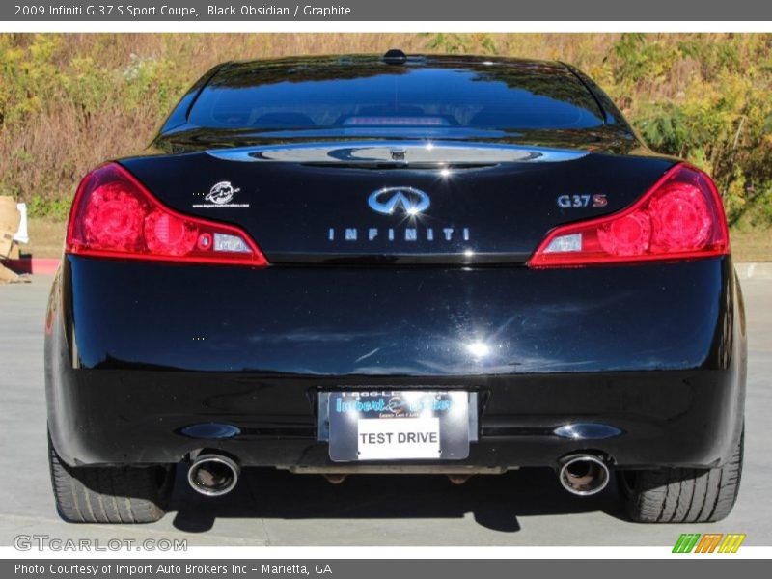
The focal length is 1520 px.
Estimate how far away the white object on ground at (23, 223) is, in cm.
1462.5
